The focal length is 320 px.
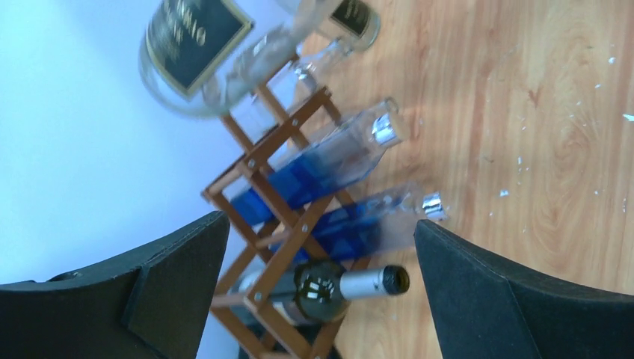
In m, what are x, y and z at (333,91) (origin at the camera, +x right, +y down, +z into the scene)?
(0.022, -0.183, 0.648)

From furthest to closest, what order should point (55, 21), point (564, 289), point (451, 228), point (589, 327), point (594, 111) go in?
point (55, 21) → point (451, 228) → point (594, 111) → point (564, 289) → point (589, 327)

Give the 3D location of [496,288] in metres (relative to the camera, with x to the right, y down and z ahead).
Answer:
(0.043, 0.026, 0.079)

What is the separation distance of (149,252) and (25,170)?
0.57 m

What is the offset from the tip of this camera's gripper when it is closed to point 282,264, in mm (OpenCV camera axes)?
(-44, 74, 216)

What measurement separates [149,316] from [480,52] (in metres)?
0.47

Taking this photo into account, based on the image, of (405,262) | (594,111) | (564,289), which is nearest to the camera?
(564,289)

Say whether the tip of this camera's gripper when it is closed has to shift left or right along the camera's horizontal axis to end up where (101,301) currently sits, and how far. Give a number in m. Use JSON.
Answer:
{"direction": "left", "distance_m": 0.045}

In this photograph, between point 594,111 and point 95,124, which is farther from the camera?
point 95,124

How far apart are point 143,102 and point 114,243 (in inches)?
10.12

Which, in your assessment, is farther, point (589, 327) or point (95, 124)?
point (95, 124)

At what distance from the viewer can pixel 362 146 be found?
0.34 m

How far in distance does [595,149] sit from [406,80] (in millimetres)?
273

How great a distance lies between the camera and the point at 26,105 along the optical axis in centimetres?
48.6

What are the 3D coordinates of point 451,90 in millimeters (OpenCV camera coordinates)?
(181, -129, 450)

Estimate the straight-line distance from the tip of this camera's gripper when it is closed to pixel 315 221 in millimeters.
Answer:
279

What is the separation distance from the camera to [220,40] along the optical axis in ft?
0.63

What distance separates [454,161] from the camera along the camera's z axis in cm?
43.3

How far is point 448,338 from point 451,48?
45.1 centimetres

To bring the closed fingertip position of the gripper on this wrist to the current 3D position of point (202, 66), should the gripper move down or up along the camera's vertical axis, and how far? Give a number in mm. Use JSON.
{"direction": "up", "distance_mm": 92}

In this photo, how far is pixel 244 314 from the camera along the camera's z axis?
43.9 centimetres

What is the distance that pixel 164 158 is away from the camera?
0.61m

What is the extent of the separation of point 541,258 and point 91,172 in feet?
2.17

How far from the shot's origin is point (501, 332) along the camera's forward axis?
7.6 centimetres

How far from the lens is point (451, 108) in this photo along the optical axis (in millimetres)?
448

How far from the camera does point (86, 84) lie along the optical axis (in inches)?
20.85

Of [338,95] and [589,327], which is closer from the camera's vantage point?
[589,327]
